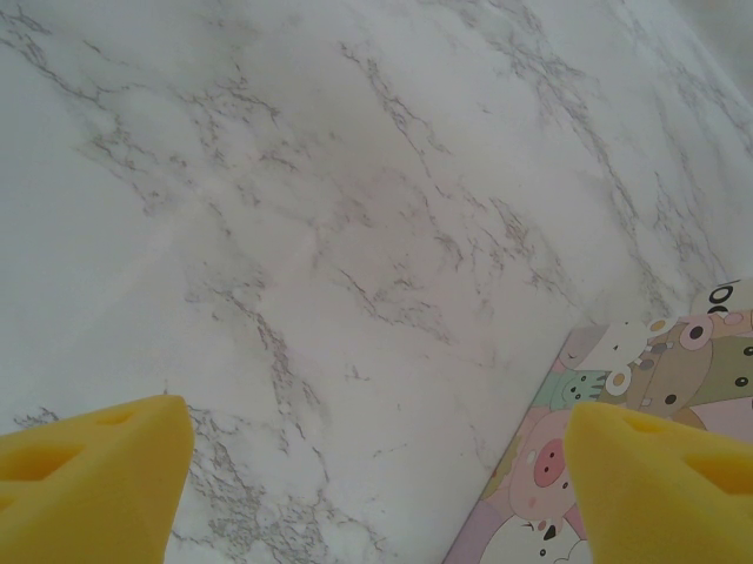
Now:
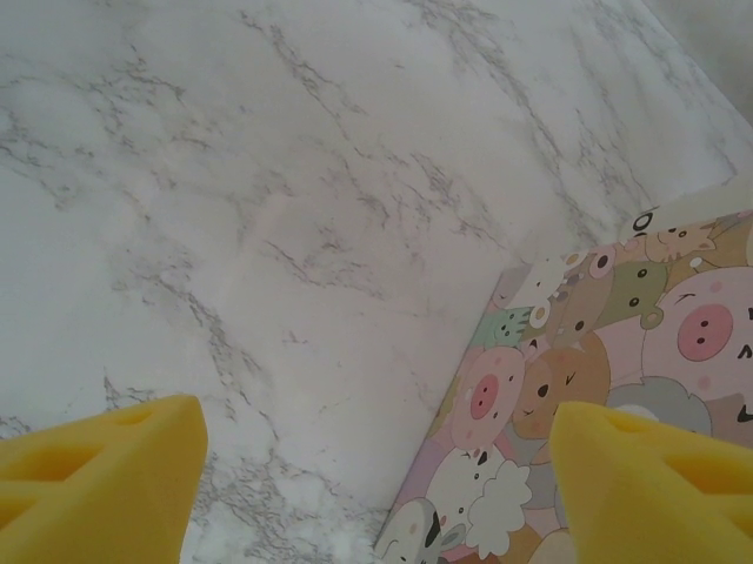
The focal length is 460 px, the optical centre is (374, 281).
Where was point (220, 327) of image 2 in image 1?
[285, 352]
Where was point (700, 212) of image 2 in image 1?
out of view
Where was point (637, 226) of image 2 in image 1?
[714, 298]
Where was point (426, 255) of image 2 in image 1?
[496, 303]
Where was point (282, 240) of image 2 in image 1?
[356, 270]
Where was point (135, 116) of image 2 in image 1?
[230, 132]
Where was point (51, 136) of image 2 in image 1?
[149, 142]
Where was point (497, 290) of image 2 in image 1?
[564, 349]
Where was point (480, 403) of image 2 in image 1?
[546, 469]
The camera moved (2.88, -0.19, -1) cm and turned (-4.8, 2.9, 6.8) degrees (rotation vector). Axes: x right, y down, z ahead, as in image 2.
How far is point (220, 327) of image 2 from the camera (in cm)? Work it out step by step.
In image 1: (285, 352)
Lens distortion: small
With the camera's turn undone = (285, 352) rotated by (4.8, -2.9, -6.8) degrees = (268, 325)
Disparity in x = 268 - 220 = 48 px
Pixels from centre = 268 - 374 = -106 px
Depth = (focal length * move right - pixels from centre * move ahead) / disparity = (460 * 2.88 - (-106) * (-1)) / 48 = (1324.8 - 106) / 48 = 1218.8 / 48 = 25.4 cm
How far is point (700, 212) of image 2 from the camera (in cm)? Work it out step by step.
In image 1: out of view, so can't triangulate
Estimated depth ≈ 33.8 cm
